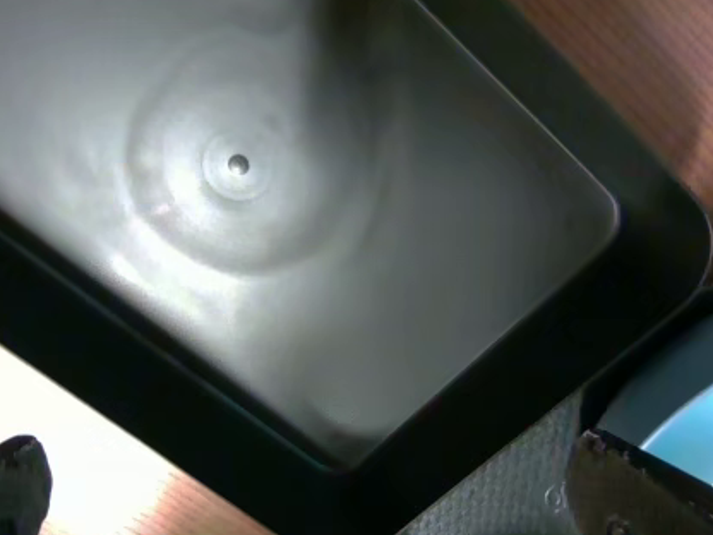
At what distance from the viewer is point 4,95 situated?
0.196 meters

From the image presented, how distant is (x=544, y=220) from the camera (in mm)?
217

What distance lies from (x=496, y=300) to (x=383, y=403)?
6.5 centimetres

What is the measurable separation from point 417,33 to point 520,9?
0.114ft

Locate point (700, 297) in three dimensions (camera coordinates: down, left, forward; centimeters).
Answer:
(1.2, -13.2, 22.6)

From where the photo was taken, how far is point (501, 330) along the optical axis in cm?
23.2

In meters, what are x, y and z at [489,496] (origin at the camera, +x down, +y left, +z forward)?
(0.104, -0.060, 0.259)

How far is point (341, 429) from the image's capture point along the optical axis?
0.248m

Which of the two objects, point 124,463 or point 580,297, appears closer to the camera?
point 580,297

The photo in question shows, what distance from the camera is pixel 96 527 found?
10.59 inches

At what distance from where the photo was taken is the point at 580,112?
18.7 cm

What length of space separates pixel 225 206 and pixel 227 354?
6.5 centimetres

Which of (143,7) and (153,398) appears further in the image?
(153,398)

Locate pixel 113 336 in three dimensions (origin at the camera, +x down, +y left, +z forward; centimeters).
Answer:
(2.9, 10.1, 22.4)

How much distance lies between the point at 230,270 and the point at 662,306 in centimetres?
15.4

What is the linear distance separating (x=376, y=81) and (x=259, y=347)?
0.380 ft

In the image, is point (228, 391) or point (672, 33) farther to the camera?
point (228, 391)

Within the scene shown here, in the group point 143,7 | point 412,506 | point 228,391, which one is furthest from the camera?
point 228,391

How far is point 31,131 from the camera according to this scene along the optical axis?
20.1cm

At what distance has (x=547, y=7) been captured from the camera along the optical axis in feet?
0.631

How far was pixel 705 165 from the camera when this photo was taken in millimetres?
212

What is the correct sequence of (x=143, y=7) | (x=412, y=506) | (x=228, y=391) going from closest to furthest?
(x=143, y=7)
(x=412, y=506)
(x=228, y=391)

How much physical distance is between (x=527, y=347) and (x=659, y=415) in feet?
0.162
